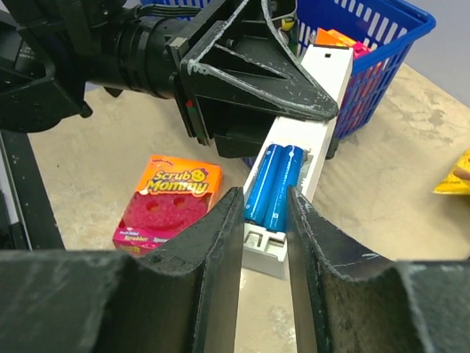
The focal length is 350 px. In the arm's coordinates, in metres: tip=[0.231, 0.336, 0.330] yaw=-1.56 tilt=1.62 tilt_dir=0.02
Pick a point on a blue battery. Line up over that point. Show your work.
Blue battery: pixel (292, 156)
Spot straight below the gripper: (263, 199)
Gap right in the image ≈ 0.013 m
Gap up in the image ≈ 0.024 m
Image right, in the arm's axes = (cos(yaw), sin(yaw)) = (cos(-1.56), sin(-1.56)) = (0.011, -1.000)
Image up, in the arm's axes = (-sin(yaw), cos(yaw)) = (1.000, 0.011)
Move = gap right * image right + gap up * image up = 0.013 * (0.011, -1.000) + 0.024 * (1.000, 0.011) = (0.024, -0.013) m
New position = tip + move = (0.231, 0.336) + (0.024, -0.013) = (0.255, 0.323) m
Length of the move = sqrt(0.024^2 + (-0.013)^2) = 0.027 m
Lined up before the move (within 0.02 m)? 0.027 >= 0.02, so no
